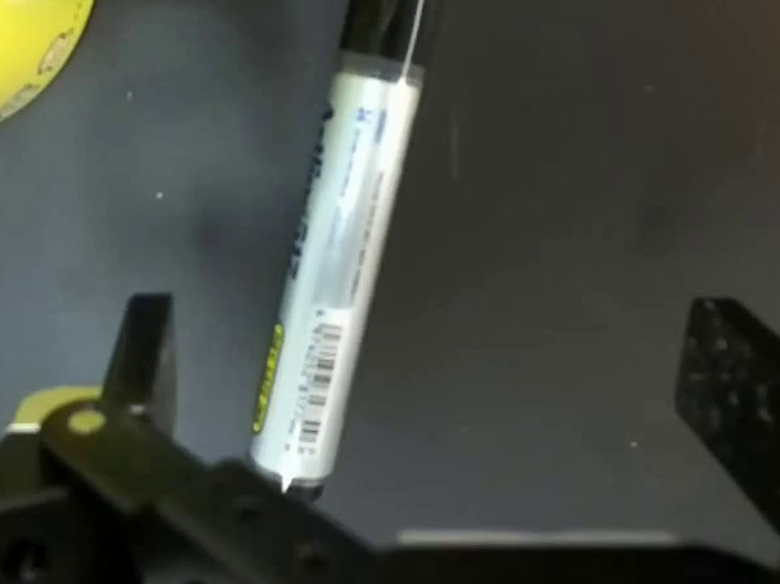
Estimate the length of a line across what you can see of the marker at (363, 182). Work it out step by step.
True size ≈ 1.7 cm
Edge pixels: (310, 170), (395, 190)
Size in pixels = √((395 - 310)² + (190 - 170)²) = 87 px
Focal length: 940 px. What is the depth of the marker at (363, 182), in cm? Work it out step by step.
Depth = focal length · true size / size in pixels = 940 · 1.7 / 87 = 18.4 cm
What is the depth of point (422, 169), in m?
0.202
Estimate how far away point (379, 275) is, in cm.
20.7
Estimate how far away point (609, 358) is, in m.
0.208
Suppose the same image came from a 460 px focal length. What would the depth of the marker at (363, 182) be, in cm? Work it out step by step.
Depth = focal length · true size / size in pixels = 460 · 1.7 / 87 = 9.0 cm
